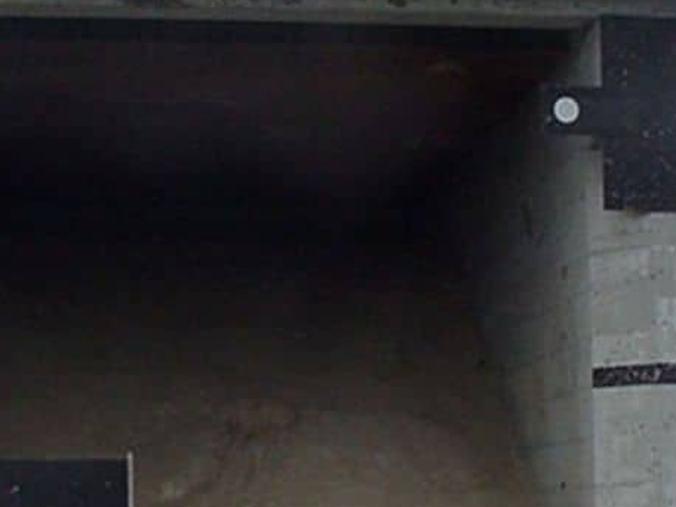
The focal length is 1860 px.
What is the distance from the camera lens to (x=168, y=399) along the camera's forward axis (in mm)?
24537

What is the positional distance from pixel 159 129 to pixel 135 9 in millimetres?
7213

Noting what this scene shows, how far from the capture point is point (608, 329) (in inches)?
789

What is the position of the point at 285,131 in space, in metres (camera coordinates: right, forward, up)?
(-0.77, 27.10, 1.79)

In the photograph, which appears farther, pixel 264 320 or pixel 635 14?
pixel 264 320

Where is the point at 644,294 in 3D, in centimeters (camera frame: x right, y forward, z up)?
(326, 1995, -43)

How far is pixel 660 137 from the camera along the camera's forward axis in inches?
801

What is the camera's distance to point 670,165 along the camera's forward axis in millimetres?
20305

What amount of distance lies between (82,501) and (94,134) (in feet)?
36.1

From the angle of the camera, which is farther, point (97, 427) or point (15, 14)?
point (97, 427)

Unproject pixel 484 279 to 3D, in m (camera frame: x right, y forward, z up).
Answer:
(2.04, 26.05, -0.36)

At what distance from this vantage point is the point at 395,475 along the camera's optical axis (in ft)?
75.2

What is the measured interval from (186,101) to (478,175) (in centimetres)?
421

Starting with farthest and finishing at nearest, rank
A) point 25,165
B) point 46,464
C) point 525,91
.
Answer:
point 25,165
point 525,91
point 46,464

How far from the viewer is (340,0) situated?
19.8 meters

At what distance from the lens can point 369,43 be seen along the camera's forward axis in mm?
22594

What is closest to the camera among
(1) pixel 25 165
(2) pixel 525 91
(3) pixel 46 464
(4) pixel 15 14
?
(3) pixel 46 464

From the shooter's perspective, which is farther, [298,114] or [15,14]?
[298,114]

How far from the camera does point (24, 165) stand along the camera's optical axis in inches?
1107

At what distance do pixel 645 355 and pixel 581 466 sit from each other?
152cm

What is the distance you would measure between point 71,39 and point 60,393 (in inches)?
213

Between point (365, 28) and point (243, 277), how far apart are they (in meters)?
7.48

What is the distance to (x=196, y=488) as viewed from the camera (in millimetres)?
22550
